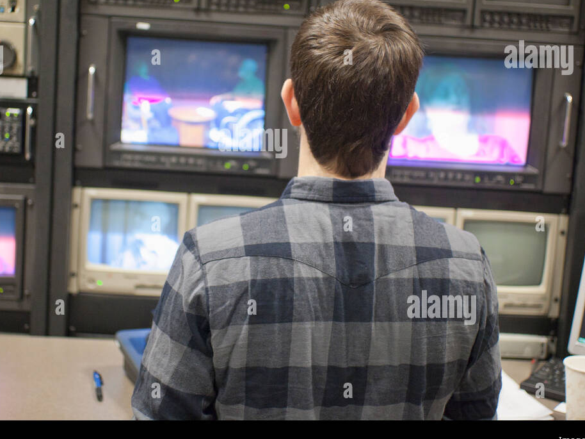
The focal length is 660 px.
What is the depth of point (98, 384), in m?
1.504
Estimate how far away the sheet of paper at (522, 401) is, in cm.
144.3
